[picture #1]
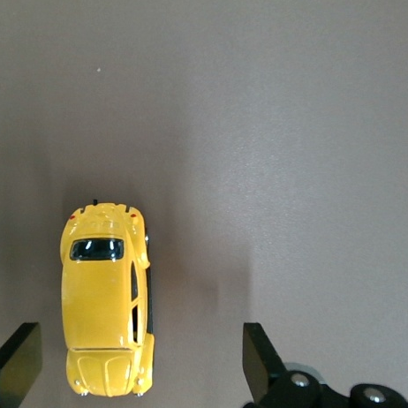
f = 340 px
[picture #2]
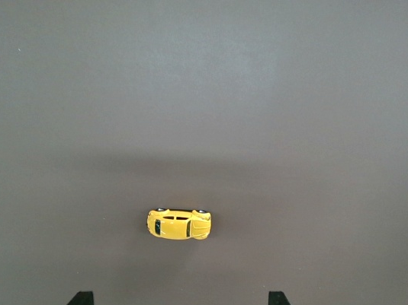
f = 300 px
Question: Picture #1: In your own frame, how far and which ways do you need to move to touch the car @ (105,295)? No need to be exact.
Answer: The fingertips need to go 2 cm to the left, 2 cm up and 0 cm back.

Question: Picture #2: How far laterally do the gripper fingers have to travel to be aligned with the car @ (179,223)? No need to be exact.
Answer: About 2 cm to the left.

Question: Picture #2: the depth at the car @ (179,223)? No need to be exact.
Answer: The camera is 47 cm from the car @ (179,223).

